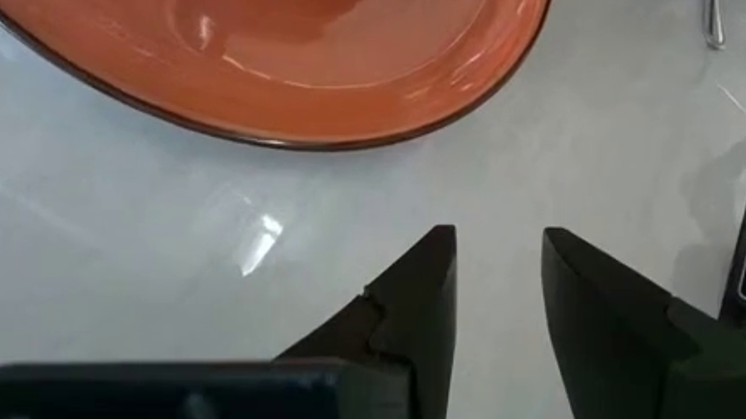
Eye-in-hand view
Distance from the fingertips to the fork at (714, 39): 0.359 meters.
